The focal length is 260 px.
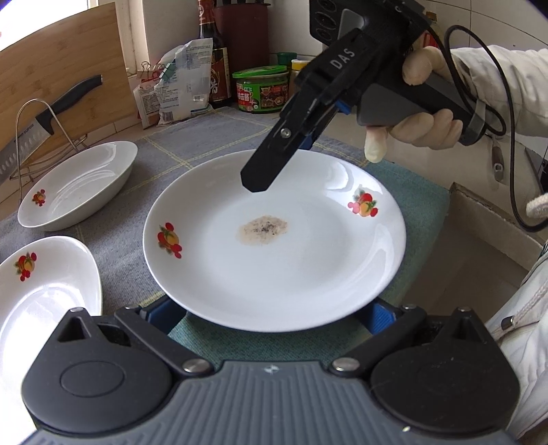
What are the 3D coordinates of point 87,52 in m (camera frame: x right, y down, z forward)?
(-0.318, -0.305, 0.269)

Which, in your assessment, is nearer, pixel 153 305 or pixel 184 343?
pixel 153 305

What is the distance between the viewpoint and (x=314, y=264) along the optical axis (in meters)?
0.164

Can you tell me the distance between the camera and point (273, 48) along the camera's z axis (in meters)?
0.483

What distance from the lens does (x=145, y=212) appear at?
23.0 cm

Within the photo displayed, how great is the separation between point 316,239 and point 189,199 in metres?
0.106

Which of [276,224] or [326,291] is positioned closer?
[326,291]

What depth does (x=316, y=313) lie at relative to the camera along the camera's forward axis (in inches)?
4.83

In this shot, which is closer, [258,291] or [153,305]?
[153,305]

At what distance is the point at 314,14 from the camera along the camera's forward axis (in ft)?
0.520

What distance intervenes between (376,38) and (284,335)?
19.6 centimetres

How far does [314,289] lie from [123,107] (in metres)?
0.415

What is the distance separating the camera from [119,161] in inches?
11.38

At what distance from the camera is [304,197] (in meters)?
0.213

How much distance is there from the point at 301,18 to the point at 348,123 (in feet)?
0.852

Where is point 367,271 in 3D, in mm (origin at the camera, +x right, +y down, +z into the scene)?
(57, 25, 144)

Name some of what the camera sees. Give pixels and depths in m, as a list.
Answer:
- soiled plate (274, 267): 0.164 m
- teal cloth (421, 212): 0.216 m

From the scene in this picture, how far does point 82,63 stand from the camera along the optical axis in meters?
0.272
